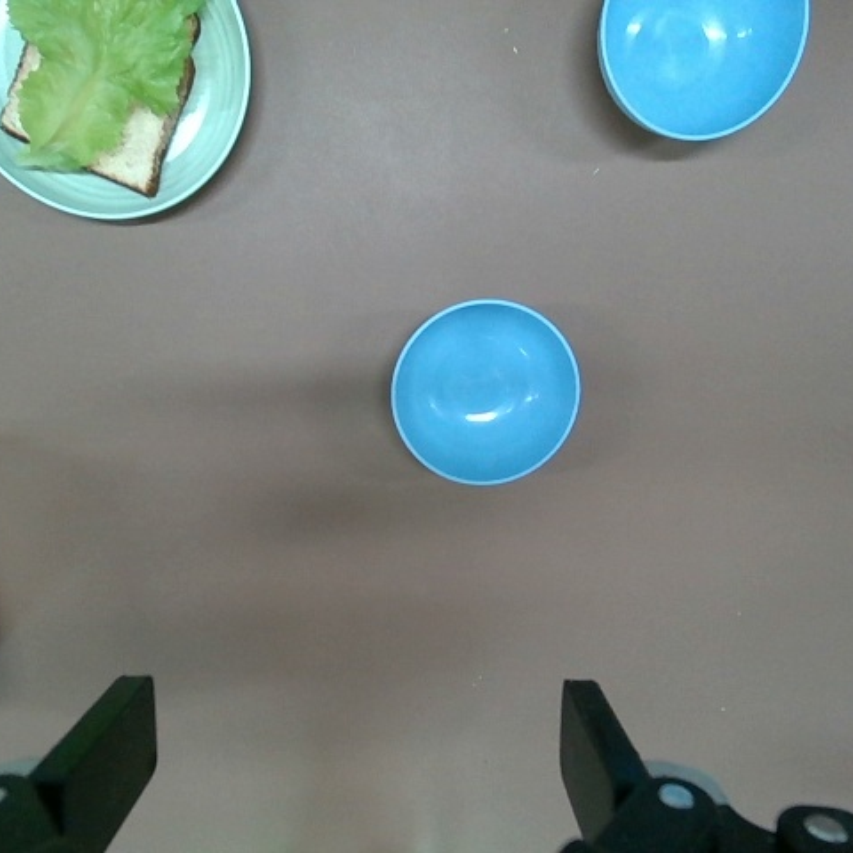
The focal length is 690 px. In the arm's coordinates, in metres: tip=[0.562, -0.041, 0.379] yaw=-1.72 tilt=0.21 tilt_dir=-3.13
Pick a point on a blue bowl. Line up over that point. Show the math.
Blue bowl: at (484, 381)
Where the gripper would land: (373, 371)
Gap right in the image ≈ 0.084 m
Gap up in the image ≈ -0.009 m
Image right, in the arm's axes = (cos(yaw), sin(yaw)) = (cos(-1.72), sin(-1.72)) = (-0.149, -0.989)
Image up, in the arm's axes = (-sin(yaw), cos(yaw)) = (0.989, -0.149)
Move = gap right · image right + gap up · image up = 0.084 · (-0.149, -0.989) + (-0.009) · (0.989, -0.149) = (-0.021, -0.082) m
Target = tip + move = (0.562, -0.041) + (-0.021, -0.082) = (0.541, -0.123) m
Length of the move = √((-0.021)² + (-0.082)²) = 0.085 m
Lined up to begin with (within 0.02 m)? 0.085 ≥ 0.02, so no
